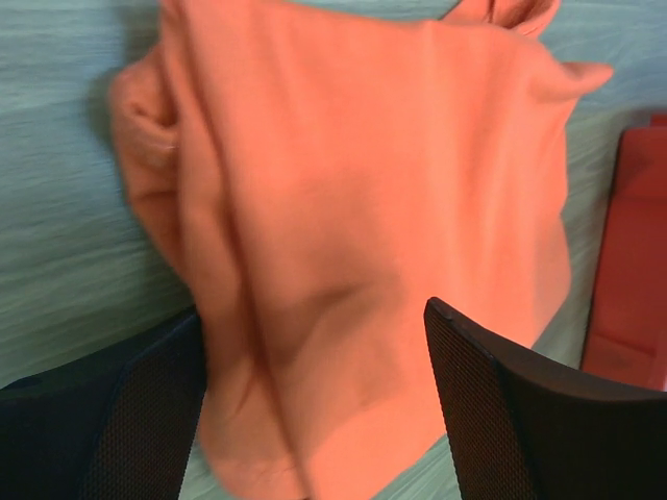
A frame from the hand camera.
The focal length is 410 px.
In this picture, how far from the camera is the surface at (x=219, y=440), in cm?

14.5

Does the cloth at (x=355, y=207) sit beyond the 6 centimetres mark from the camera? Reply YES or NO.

YES

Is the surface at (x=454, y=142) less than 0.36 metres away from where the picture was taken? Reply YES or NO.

YES

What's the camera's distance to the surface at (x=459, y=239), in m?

0.184

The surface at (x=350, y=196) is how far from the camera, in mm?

144

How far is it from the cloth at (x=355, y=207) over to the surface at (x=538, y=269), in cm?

14.5

